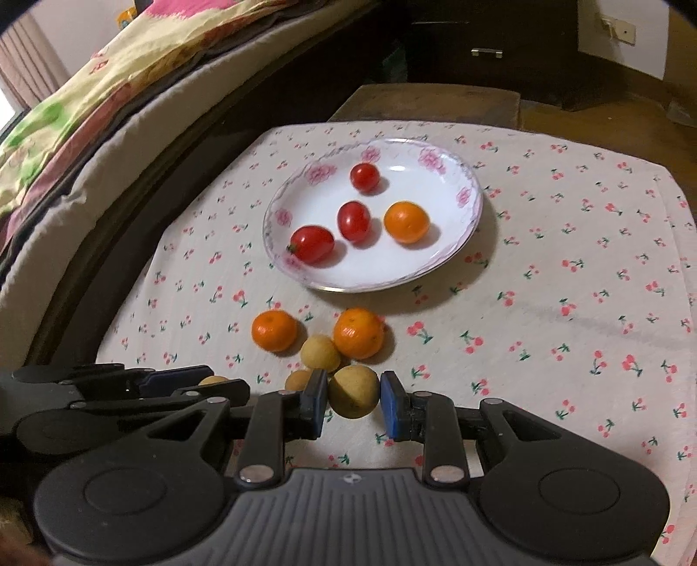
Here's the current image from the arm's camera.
Q1. If the camera turned away from the cherry-print cloth at (562, 311) by mistake, from which edge of the view would the cherry-print cloth at (562, 311) leave, left or right?
A. right
B. left
A1. A

Q2. Turning the image 90 degrees clockwise, in which half would the cherry-print cloth at (562, 311) land, top or bottom?
A. top
B. bottom
A2. B

